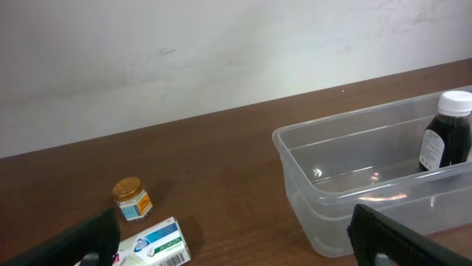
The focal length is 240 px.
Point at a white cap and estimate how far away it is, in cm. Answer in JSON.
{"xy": [454, 106], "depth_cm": 26.9}
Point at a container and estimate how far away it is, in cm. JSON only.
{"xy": [349, 151], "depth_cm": 33.5}
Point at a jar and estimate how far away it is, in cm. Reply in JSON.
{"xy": [130, 194], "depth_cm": 31.3}
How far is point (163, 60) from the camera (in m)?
0.542
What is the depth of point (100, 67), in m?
0.524
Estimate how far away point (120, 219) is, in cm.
34.0
